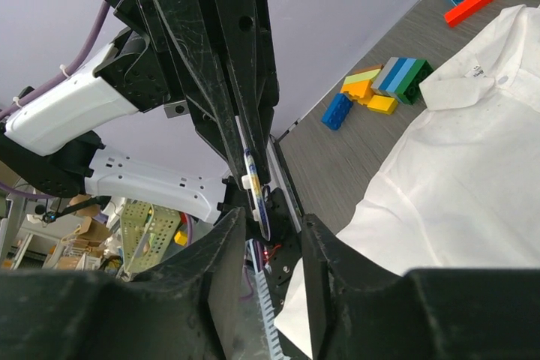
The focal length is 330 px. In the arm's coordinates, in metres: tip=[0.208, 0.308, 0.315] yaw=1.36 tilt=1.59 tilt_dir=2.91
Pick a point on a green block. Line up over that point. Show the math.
Green block: at (408, 90)
Going straight down, the gripper lands at: (271, 217)
Error right in the image ≈ 0.037 m
Error up in the image ≈ 0.356 m
Image right, in the arm's axes = (cos(yaw), sin(yaw)) = (cos(1.36), sin(1.36)) = (0.209, 0.978)
Image up, in the arm's axes = (-sin(yaw), cos(yaw)) = (-0.978, 0.209)
Move = error right · image right + error up · image up = 0.037 · (0.209, 0.978) + 0.356 · (-0.978, 0.209) = (-0.340, 0.111) m
Target = tip + move = (0.208, 0.308) + (-0.340, 0.111) = (-0.132, 0.419) m
Length of the move = √((-0.340)² + 0.111²) = 0.358 m
Lined up to begin with (within 0.02 m)? 0.358 ≥ 0.02, so no
